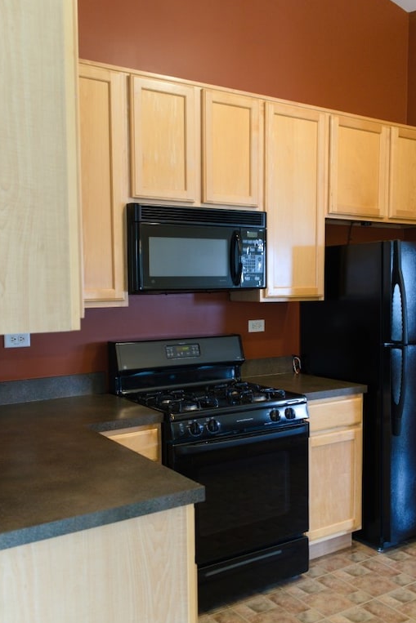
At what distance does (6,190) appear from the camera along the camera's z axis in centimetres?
117

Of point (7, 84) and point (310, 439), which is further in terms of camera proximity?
point (310, 439)

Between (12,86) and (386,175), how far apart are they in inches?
108

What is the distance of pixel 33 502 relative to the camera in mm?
1410

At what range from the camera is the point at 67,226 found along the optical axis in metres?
1.24

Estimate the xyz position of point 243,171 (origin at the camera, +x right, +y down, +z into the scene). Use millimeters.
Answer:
(173, -687, 2983)

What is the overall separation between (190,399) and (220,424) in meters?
0.24

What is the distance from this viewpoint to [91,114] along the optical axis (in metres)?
2.56

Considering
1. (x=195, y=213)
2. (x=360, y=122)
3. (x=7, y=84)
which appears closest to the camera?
(x=7, y=84)

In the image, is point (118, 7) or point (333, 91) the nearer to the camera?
point (118, 7)

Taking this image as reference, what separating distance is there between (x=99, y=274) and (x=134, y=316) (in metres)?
0.47

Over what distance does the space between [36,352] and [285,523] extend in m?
1.40

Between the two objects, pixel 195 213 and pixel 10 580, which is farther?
pixel 195 213

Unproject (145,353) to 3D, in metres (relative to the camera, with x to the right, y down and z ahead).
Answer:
(-0.30, 0.21, 2.97)

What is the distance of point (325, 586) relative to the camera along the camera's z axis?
277 cm

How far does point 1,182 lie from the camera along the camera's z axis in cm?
117

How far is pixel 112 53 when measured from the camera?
2.93 metres

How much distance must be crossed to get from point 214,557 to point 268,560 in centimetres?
31

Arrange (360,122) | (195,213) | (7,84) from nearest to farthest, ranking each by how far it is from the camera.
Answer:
1. (7,84)
2. (195,213)
3. (360,122)

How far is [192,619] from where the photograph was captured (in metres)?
1.51

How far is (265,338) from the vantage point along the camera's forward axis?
3517 millimetres

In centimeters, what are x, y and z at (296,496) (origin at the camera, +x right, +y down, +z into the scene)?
(42, 87, 281)

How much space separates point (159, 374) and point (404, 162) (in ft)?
6.46
